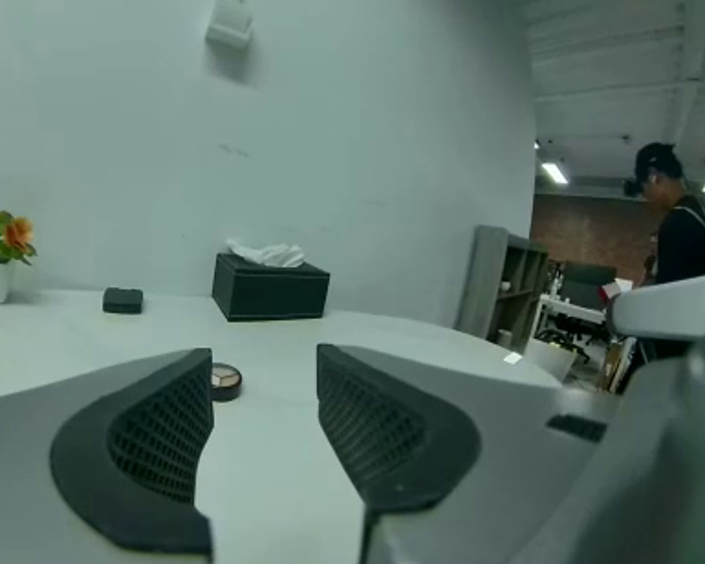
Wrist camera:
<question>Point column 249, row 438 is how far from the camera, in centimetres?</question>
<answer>23.9 cm</answer>
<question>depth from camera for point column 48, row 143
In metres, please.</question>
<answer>0.235 m</answer>
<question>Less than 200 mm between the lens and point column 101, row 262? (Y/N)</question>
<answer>N</answer>
